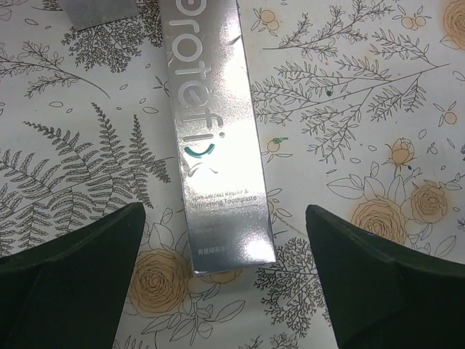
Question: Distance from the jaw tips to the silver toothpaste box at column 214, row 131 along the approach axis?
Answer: 31 millimetres

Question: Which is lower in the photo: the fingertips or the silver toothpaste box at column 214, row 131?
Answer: the fingertips

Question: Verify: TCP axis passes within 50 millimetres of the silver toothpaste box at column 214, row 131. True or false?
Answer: true

